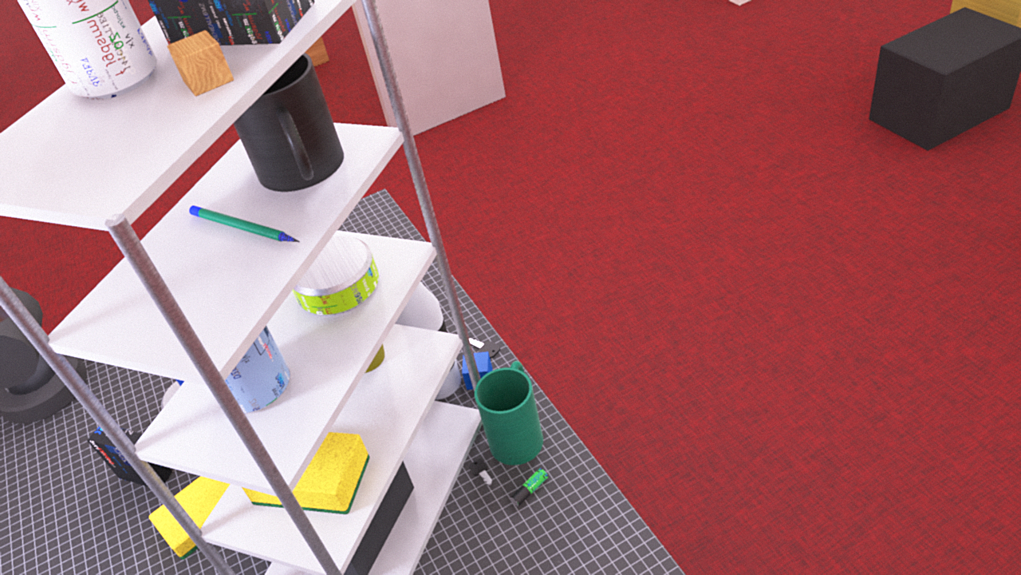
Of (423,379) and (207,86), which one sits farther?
(423,379)

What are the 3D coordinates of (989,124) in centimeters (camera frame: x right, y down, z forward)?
(138.2, -47.1, 238.3)

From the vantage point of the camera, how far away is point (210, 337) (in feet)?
1.95

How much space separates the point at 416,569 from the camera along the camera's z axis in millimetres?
911

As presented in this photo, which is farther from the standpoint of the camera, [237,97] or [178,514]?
[178,514]

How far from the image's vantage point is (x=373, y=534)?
90.1cm

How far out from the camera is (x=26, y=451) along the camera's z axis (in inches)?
44.42

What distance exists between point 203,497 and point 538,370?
1.08 metres

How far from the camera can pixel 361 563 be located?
0.89 metres

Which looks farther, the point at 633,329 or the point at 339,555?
the point at 633,329

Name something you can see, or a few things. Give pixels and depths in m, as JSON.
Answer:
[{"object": "key", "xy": [486, 347], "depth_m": 1.130}, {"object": "battery", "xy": [529, 487], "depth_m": 0.948}]

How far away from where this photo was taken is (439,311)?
1.01m

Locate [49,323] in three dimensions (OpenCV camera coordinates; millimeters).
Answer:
(-1336, 105, 2390)

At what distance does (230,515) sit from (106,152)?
430 mm

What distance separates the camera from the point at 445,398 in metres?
1.08

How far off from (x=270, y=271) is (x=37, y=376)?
716mm

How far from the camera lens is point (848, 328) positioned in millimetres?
1920

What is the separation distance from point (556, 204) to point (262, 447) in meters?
1.87
